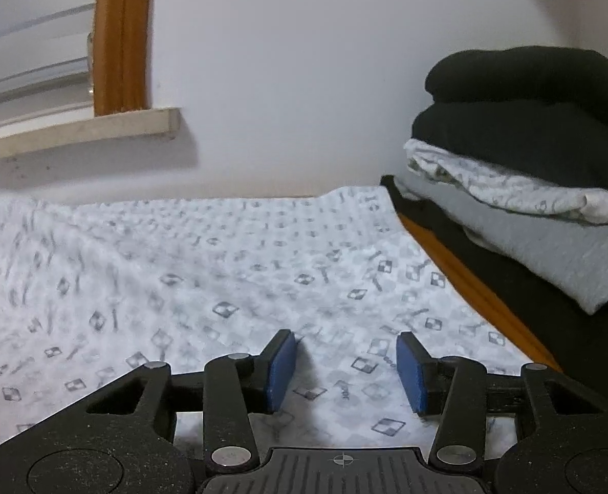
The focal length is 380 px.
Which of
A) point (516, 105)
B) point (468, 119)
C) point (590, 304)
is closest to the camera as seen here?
point (590, 304)

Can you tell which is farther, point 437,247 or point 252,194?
point 252,194

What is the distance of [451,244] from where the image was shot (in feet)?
0.922

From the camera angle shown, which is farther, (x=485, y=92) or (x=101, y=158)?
(x=101, y=158)

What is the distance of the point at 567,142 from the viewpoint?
19.4 centimetres

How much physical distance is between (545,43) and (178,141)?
0.490 m

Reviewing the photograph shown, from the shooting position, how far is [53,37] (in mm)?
437

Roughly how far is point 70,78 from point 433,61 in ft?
1.669

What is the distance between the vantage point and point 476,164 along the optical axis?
0.306m

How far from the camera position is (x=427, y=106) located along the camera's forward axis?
42.6 centimetres

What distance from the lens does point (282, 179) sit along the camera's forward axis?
1.493 feet

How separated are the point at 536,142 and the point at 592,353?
15.2cm

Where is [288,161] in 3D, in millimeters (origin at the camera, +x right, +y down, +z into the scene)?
(-19, -100, 449)

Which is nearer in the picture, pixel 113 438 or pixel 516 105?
pixel 113 438

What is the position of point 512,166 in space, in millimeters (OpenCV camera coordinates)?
(153, -61, 254)

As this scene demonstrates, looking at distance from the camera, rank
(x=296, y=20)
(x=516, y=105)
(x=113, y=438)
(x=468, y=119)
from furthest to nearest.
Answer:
1. (x=296, y=20)
2. (x=468, y=119)
3. (x=516, y=105)
4. (x=113, y=438)

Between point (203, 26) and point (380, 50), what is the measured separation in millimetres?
211

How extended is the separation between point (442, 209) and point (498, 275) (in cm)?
11.0

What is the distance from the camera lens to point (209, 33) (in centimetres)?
39.6

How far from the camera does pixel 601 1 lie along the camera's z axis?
1.014ft

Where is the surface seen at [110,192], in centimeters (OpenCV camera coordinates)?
(-25.3, -7.1, 45.5)

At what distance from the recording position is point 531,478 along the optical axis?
4.4cm

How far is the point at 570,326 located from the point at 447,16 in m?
0.400
